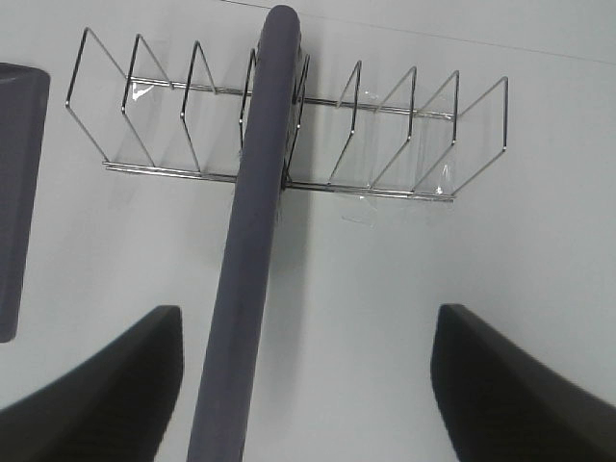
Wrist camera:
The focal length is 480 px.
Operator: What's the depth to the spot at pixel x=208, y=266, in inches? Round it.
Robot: Somewhere near 15 in.
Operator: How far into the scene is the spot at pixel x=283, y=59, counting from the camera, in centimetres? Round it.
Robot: About 33 cm from the camera.
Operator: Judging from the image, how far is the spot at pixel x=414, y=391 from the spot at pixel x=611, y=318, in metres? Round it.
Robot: Just about 0.19 m.
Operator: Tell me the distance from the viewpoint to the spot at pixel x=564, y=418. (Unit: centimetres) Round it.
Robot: I'd estimate 7 cm.
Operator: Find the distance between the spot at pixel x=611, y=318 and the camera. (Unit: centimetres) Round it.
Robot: Somewhere near 42 cm.
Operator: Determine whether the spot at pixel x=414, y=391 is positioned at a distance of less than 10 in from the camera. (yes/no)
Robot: No.
